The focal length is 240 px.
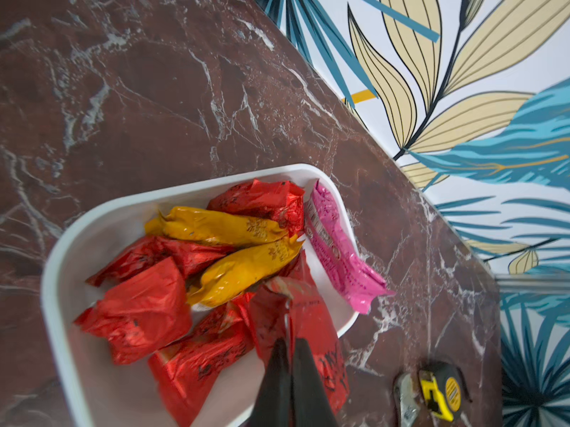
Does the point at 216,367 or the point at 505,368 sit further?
the point at 505,368

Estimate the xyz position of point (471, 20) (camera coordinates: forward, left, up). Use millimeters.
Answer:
(295, -235, 228)

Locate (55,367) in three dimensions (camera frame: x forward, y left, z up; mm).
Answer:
(172, 162, -102)

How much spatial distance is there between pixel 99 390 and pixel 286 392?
14.7 cm

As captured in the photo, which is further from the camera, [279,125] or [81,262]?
[279,125]

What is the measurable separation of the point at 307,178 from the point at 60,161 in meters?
0.212

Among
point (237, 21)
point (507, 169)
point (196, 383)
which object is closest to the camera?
point (196, 383)

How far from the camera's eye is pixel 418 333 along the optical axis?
0.411m

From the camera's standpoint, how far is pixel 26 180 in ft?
0.594

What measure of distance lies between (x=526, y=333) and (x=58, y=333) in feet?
3.019

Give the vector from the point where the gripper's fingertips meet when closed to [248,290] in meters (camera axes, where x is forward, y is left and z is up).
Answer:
(0.114, 0.034, -0.012)

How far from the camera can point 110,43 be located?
0.753 ft

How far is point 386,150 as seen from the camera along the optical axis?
48.6 centimetres

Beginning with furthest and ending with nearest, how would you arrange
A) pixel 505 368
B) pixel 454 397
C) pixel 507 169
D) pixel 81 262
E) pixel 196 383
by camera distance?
pixel 505 368
pixel 507 169
pixel 454 397
pixel 196 383
pixel 81 262

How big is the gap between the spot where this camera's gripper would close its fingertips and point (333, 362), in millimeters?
27

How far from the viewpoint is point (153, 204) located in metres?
0.169

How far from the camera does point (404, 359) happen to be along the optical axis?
378 mm

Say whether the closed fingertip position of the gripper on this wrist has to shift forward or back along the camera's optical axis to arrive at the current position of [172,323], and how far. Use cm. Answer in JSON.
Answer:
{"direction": "forward", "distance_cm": 6.3}

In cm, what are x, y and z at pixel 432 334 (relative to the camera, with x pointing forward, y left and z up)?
(43.4, -27.0, -20.8)

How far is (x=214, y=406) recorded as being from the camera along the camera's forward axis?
0.180 m

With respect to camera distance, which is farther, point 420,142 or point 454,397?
point 420,142

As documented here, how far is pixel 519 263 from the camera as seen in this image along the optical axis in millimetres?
620

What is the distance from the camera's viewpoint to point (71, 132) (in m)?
0.201

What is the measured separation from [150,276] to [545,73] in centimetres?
50.2

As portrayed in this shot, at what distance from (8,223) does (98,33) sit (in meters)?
0.173

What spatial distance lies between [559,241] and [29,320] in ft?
2.826

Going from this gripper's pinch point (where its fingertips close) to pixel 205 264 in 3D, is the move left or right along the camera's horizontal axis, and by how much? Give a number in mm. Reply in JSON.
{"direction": "left", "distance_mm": 64}
